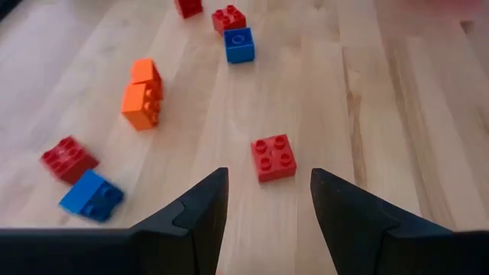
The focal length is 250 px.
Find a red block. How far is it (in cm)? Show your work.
Pixel: (273, 159)
Endpoints: (268, 137), (278, 178)
Size in pixels = sqrt((278 - 268)**2 + (178 - 137)**2) = 42 px
Physical size ~ 3.5 cm
Depth = focal length * physical size / size in pixels = 250 * 3.5 / 42 = 20.8 cm
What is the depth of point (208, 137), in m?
0.24
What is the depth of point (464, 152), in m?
0.21
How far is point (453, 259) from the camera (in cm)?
4.1
